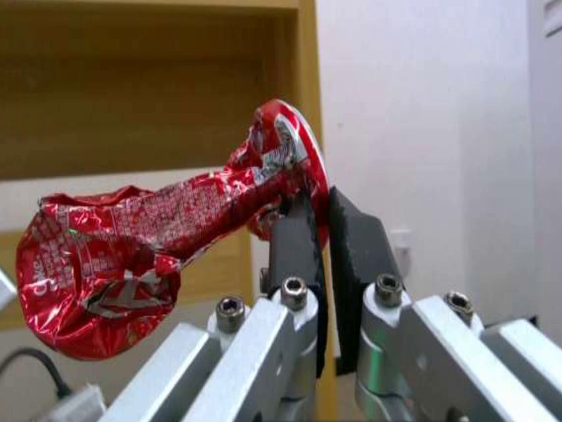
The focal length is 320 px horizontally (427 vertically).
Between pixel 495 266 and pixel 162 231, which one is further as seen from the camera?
pixel 495 266

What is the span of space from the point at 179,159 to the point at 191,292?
0.351m

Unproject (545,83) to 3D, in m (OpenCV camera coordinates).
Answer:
(0.772, -0.279, 0.900)

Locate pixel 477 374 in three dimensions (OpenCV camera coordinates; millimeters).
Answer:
(38, 23, 59)

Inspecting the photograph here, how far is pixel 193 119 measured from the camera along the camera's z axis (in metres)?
0.732

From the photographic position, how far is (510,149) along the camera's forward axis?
1.380 metres

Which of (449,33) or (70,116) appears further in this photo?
(449,33)

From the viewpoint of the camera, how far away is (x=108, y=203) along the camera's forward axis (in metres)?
0.133

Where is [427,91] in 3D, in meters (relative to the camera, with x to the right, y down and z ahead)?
(0.607, -0.371, 1.299)

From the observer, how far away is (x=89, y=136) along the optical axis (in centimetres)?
70.3

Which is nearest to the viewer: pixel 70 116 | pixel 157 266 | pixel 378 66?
pixel 157 266

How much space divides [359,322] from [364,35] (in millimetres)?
1312

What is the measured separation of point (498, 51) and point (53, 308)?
169.2 cm

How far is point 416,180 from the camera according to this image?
1308 millimetres

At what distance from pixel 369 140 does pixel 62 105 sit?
996 mm

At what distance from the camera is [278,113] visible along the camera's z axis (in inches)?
5.64

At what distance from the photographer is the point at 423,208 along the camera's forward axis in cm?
132.2

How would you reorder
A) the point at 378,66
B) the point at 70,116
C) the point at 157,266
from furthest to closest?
the point at 378,66
the point at 70,116
the point at 157,266

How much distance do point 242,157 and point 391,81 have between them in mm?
1266

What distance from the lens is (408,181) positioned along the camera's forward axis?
1.301 metres

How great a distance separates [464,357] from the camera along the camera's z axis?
0.063 metres

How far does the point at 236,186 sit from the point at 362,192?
1.170 m
